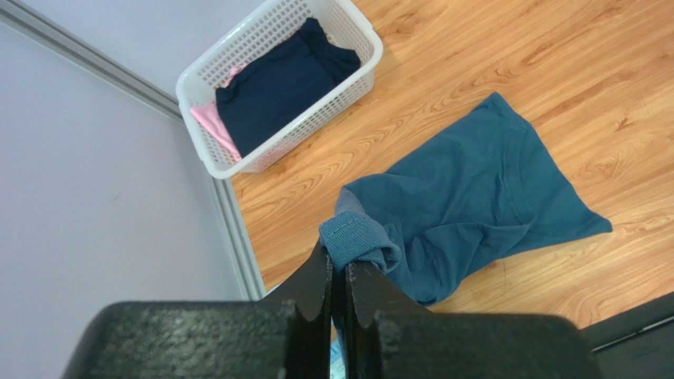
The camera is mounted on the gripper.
Is pixel (14, 218) set back farther from the camera than pixel (281, 132)? True or false?
False.
Is pixel (133, 60) set back farther from the camera than pixel (612, 96)? True or false?
True.
Is pixel (307, 47) set back farther from the camera than pixel (42, 213)? True or false?
True.
Straight-line distance, pixel (42, 213) to pixel (133, 60)? Measure in centimetres. Round it. Write numbers in words.
Thirty-seven centimetres.
